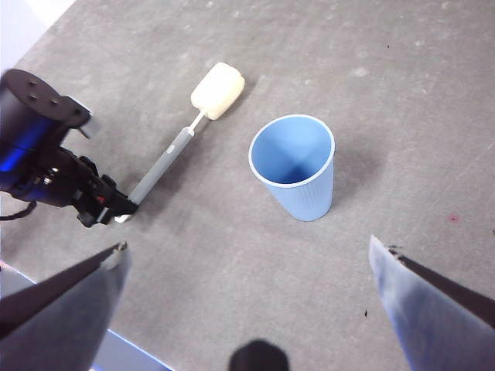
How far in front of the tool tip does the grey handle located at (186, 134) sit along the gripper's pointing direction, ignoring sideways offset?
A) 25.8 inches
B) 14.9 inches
B

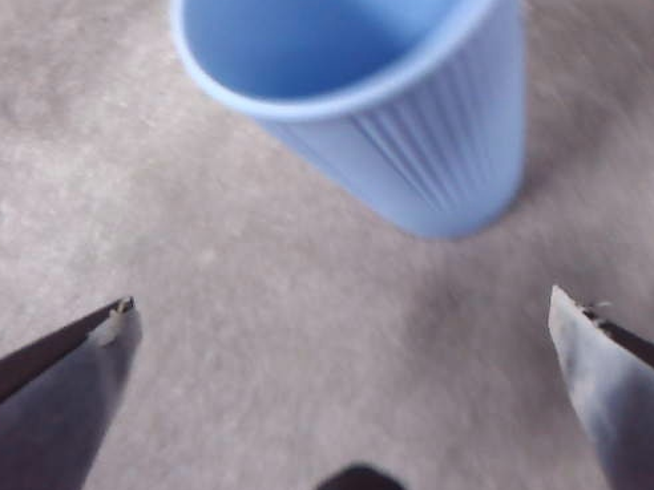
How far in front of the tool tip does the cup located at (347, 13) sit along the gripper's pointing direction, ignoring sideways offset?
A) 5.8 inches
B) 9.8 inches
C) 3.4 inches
C

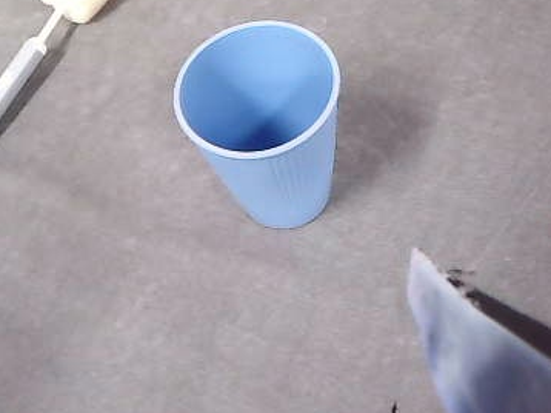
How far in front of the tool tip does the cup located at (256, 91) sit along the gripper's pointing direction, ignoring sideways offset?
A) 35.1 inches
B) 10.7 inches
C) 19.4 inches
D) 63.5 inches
B

